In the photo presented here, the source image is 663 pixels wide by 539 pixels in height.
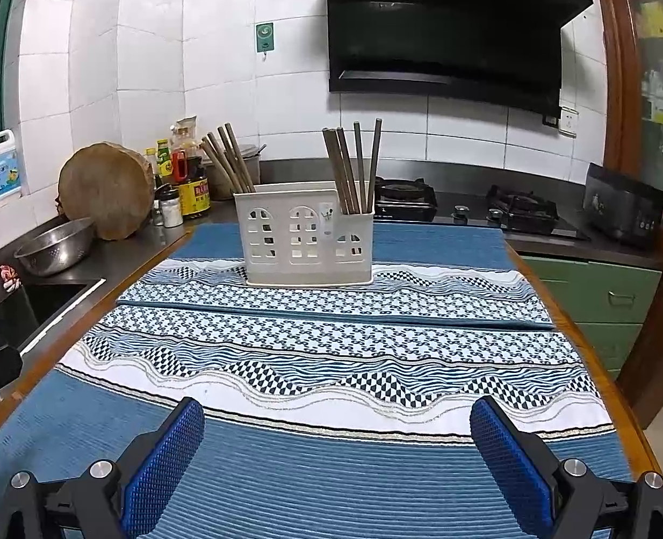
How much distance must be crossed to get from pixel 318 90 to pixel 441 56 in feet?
1.568

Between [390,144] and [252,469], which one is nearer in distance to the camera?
[252,469]

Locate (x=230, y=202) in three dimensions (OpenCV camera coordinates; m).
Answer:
(-0.352, -0.239, 1.110)

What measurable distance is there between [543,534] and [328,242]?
1.409 feet

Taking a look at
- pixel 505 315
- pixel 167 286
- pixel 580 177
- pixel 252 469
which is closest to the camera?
pixel 252 469

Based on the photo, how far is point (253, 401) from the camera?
0.959 feet

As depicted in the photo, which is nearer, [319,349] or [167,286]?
[319,349]

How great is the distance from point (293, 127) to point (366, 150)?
11.75 inches

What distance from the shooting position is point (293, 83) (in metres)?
1.139

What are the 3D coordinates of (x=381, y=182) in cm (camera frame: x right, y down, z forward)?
(16.1, -28.6, 105.7)

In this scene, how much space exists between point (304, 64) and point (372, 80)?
0.270 meters

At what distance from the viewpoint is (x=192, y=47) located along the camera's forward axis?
108.8cm

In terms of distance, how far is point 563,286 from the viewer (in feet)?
2.565

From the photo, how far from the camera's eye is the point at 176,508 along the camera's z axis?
0.183m

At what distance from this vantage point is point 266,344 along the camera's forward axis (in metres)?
0.372

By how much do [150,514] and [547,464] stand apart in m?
0.104

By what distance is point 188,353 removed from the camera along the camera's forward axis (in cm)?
35.5

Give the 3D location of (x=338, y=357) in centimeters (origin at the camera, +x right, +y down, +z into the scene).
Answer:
(0.7, 9.4, 34.8)

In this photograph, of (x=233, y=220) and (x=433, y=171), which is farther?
(x=433, y=171)

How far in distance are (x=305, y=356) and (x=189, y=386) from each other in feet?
0.429

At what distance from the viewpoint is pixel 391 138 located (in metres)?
1.197

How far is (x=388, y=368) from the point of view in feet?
1.057

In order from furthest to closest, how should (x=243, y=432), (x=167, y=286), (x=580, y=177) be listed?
1. (x=580, y=177)
2. (x=167, y=286)
3. (x=243, y=432)
